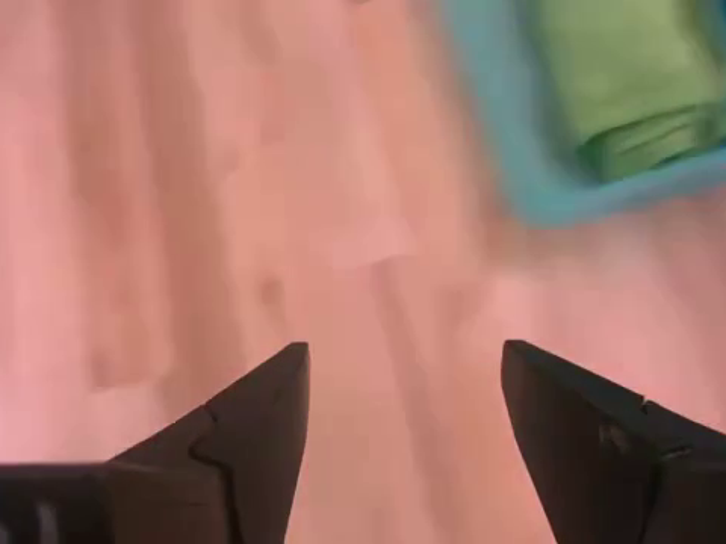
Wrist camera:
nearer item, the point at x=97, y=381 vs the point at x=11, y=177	The point at x=97, y=381.
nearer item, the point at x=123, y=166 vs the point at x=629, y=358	The point at x=629, y=358.
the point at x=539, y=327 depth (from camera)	23.4 centimeters.
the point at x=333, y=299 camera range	24.8 centimeters.
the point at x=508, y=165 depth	25.4 centimeters.
